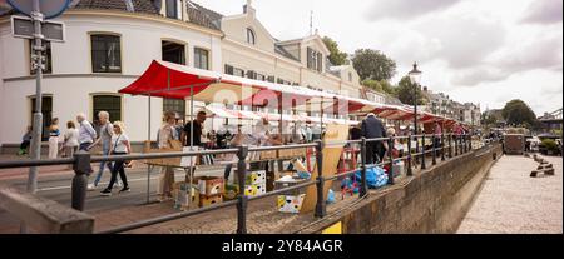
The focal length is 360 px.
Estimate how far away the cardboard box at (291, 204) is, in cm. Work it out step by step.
Opposite edges: (277, 199), (304, 199)
Physical size ≈ 35.5 cm
Size in pixels = 304 − 277 = 27 px
Depth = focal length × physical size ÷ size in pixels = 360 × 35.5 ÷ 27 = 473.3 cm
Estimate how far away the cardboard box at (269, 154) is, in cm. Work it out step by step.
Opposite edges: (259, 156), (276, 154)
Physical size ≈ 31.1 cm
Size in pixels = √((276 − 259)² + (156 − 154)²) = 17 px
Depth = focal length × physical size ÷ size in pixels = 360 × 31.1 ÷ 17 = 658.6 cm
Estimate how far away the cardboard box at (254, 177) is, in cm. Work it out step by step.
Opposite edges: (246, 177), (265, 177)
Physical size ≈ 32.3 cm
Size in pixels = 265 − 246 = 19 px
Depth = focal length × physical size ÷ size in pixels = 360 × 32.3 ÷ 19 = 612.0 cm
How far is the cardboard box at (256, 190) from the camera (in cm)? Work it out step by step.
Opposite edges: (244, 191), (265, 188)
Physical size ≈ 34.2 cm
Size in pixels = √((265 − 244)² + (191 − 188)²) = 21 px
Depth = focal length × physical size ÷ size in pixels = 360 × 34.2 ÷ 21 = 586.3 cm
